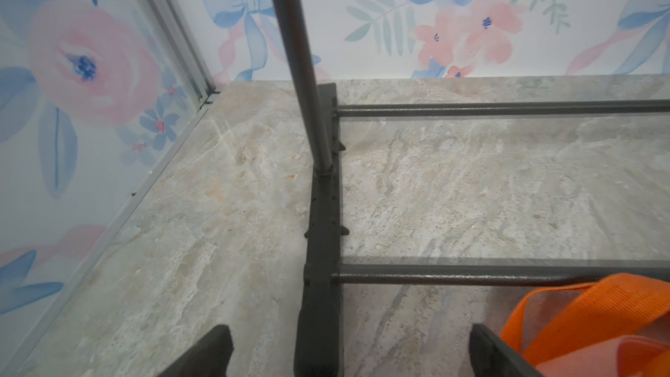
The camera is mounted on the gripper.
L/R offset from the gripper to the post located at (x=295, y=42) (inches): 1.3 left
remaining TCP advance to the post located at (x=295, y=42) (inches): 4.1
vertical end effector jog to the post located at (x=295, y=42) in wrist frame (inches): 3.8 up
